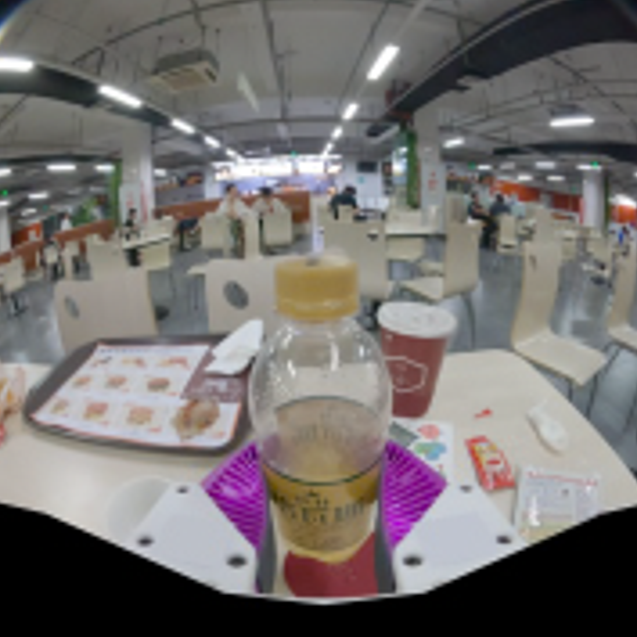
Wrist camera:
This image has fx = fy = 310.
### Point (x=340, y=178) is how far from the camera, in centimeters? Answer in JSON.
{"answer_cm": 710.0}

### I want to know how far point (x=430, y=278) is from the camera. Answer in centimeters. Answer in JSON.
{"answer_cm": 208.6}

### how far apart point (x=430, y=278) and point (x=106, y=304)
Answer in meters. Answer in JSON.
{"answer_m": 1.947}

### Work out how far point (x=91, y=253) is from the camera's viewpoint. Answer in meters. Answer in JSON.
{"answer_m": 1.891}

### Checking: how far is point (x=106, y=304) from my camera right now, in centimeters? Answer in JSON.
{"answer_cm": 69.1}

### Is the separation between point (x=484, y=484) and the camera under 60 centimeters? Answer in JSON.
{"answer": true}

